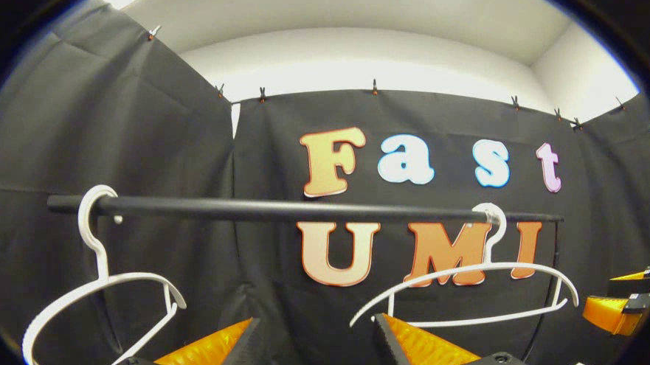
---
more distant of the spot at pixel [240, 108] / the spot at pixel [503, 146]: spot at pixel [240, 108]
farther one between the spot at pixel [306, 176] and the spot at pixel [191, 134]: spot at pixel [306, 176]
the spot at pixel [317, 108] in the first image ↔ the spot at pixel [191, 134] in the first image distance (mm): 620
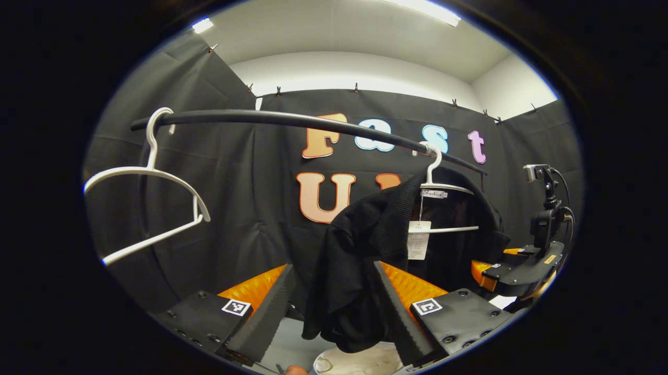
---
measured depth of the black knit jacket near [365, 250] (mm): 301
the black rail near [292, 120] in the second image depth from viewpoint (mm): 187
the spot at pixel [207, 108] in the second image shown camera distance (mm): 518
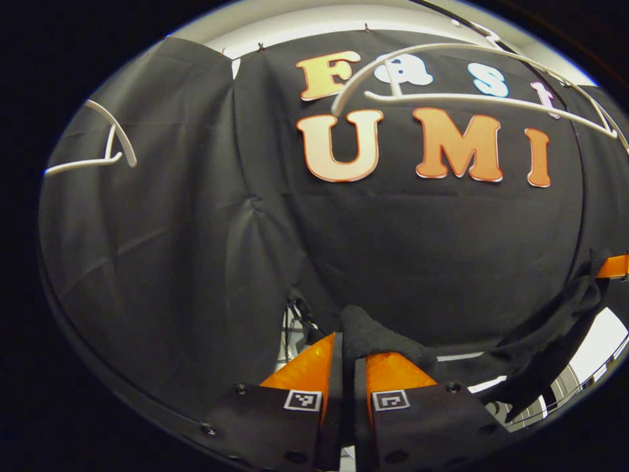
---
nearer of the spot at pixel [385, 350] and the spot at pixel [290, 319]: spot at pixel [385, 350]
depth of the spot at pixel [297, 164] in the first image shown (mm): 1033
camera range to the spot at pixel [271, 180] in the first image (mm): 1040
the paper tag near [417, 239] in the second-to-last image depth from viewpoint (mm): 285
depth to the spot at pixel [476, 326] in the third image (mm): 722
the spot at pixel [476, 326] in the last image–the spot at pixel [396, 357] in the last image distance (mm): 1071
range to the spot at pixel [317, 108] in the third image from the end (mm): 1142
